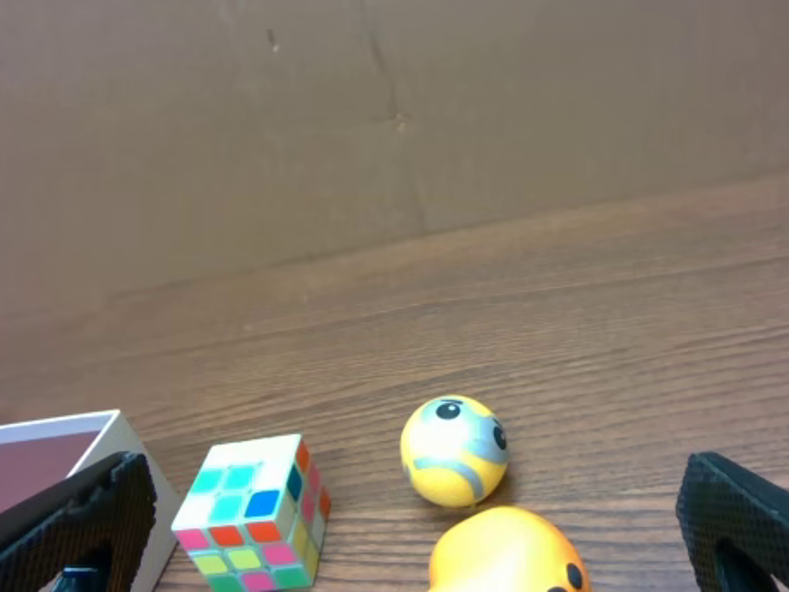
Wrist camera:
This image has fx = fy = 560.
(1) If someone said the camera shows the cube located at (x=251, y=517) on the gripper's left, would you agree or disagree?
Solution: Agree
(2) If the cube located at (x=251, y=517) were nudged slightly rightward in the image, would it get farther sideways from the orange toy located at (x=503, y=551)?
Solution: No
